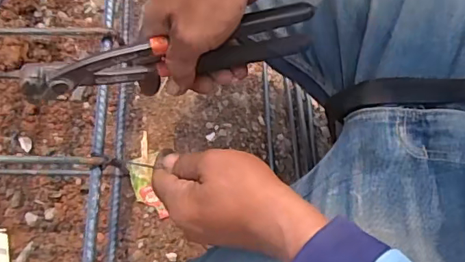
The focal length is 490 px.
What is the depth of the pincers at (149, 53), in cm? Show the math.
Edges: (20, 86), (314, 13)
True size ≈ 23.4 cm
Size in pixels = sqrt((314 - 20)^2 + (86 - 13)^2) = 303 px
Distance = focal length * true size / size in pixels = 490 * 23.4 / 303 = 37.8 cm
